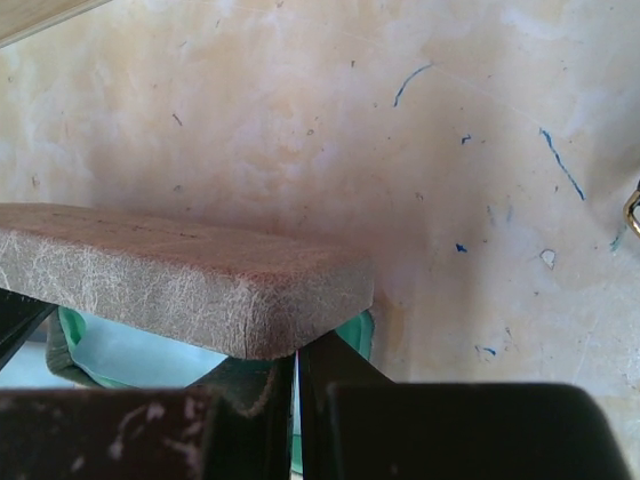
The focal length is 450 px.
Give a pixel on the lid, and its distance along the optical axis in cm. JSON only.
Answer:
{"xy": [164, 274], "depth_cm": 9.5}

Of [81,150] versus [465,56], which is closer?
[465,56]

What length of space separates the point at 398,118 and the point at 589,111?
0.057 meters

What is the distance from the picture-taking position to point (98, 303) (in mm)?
103

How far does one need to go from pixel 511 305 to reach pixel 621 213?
41 mm

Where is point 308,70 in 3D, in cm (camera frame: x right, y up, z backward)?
(-0.5, 6.4, -17.0)

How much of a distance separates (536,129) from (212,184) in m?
0.124

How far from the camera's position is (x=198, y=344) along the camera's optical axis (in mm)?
92

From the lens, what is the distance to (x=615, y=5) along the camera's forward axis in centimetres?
12.8

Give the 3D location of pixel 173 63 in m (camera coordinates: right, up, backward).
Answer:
(-0.065, 0.079, -0.198)

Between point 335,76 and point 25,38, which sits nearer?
point 335,76

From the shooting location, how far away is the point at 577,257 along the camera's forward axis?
0.134m

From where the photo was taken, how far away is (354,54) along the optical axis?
162 millimetres

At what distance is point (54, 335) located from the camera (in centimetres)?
21.2

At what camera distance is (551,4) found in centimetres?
13.5

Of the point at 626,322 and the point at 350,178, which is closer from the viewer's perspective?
the point at 626,322

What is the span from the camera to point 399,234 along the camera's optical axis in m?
0.156

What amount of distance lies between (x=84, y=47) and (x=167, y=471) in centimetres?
24.8
